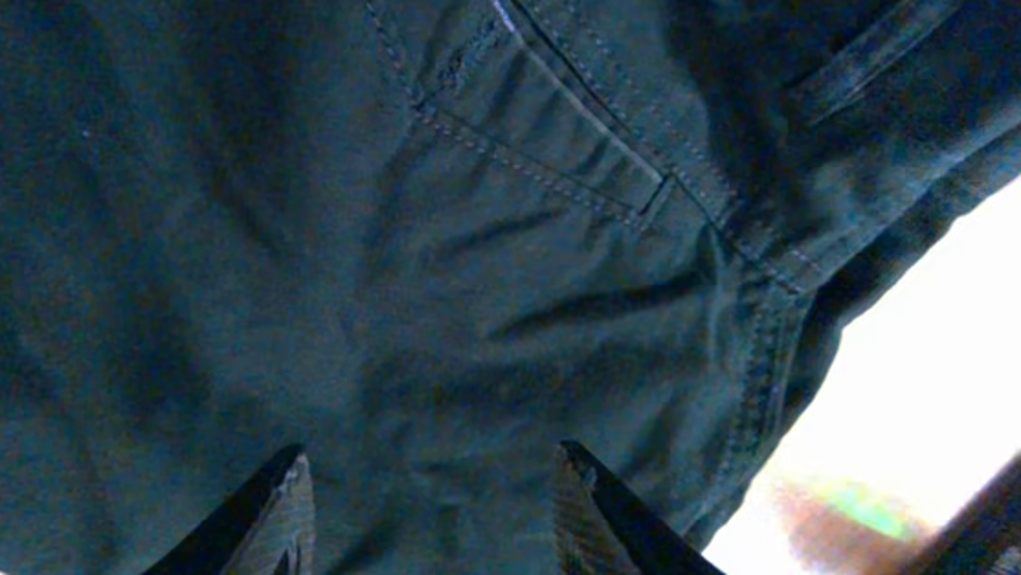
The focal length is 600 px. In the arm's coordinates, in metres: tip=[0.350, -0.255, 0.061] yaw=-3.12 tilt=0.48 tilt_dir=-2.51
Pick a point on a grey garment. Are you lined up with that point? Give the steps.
Grey garment: at (278, 201)
Where the gripper would land: (334, 350)
Gap right in the image: about -0.013 m
Gap up in the image: about 0.038 m
Image right, in the arm's axes = (cos(yaw), sin(yaw)) = (cos(-3.12), sin(-3.12)) = (-1.000, -0.022)
Image up, in the arm's axes = (-sin(yaw), cos(yaw)) = (0.022, -1.000)
Move = gap right * image right + gap up * image up = -0.013 * (-1.000, -0.022) + 0.038 * (0.022, -1.000) = (0.014, -0.038) m
New position = tip + move = (0.350, -0.255) + (0.014, -0.038) = (0.364, -0.293) m
Length of the move = sqrt(0.014^2 + (-0.038)^2) = 0.040 m
Lined up (within 0.02 m)? 0.040 >= 0.02, so no
